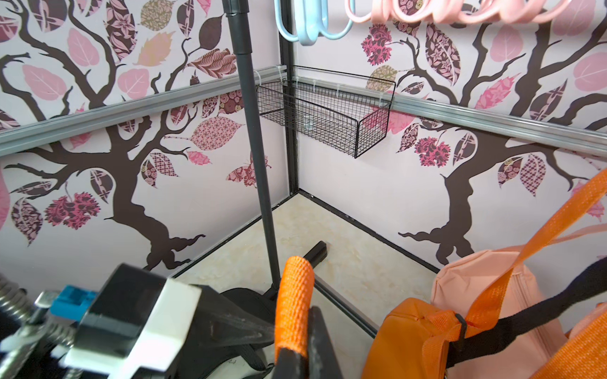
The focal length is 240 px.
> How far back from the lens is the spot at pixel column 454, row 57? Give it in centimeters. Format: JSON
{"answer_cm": 48.5}
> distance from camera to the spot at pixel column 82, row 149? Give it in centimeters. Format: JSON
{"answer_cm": 48.9}
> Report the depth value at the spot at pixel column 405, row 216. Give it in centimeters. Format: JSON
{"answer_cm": 72.8}
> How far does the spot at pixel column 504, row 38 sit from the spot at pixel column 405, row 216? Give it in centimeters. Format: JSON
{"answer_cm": 45.5}
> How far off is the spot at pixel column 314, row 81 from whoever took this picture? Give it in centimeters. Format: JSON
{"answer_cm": 72.9}
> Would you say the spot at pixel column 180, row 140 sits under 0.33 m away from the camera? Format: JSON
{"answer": false}
